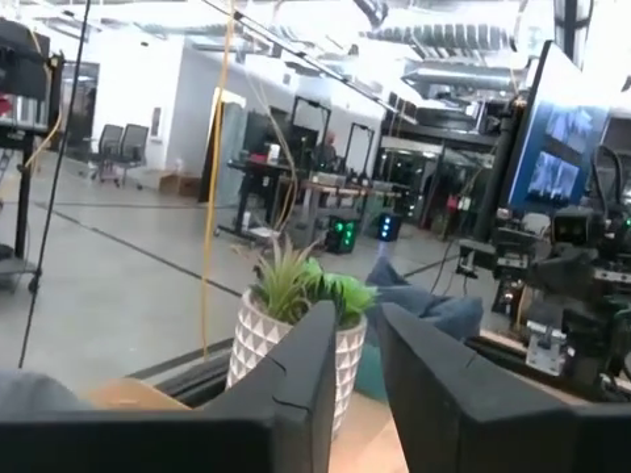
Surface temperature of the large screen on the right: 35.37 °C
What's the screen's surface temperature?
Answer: 35.37 °C
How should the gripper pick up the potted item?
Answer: Close gently around the sides of the pot, keep it upright, and avoid squeezing the leaves.
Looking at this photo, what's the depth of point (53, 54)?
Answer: Approx. 7.6 feet.
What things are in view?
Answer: There are dark gripper fingers, green plants in a white pot, hanging cables, office chairs, desks, a screen, blue fabric and overhead ducts.
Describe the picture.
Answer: A gripper is pointed at a potted plant in a large, bright workshop-like room with desks, equipment and exposed ceiling ducts.
